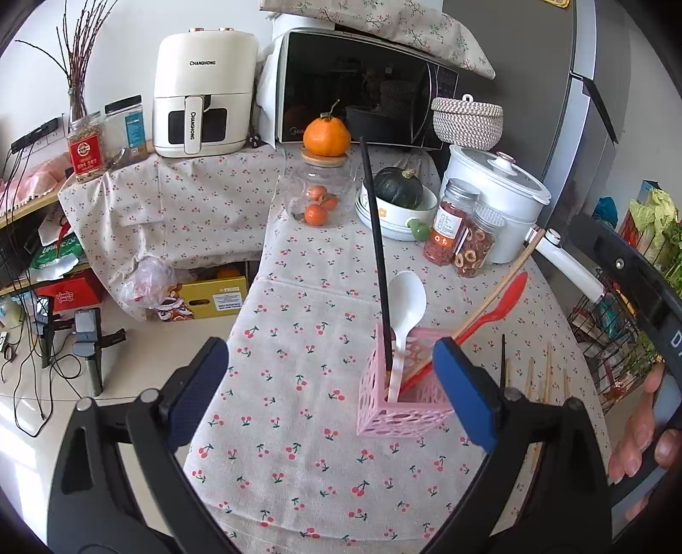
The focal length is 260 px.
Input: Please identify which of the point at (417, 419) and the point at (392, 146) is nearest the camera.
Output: The point at (417, 419).
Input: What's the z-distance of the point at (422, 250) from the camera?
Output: About 466 mm.
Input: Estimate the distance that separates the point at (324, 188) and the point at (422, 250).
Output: It comes to 214 mm.
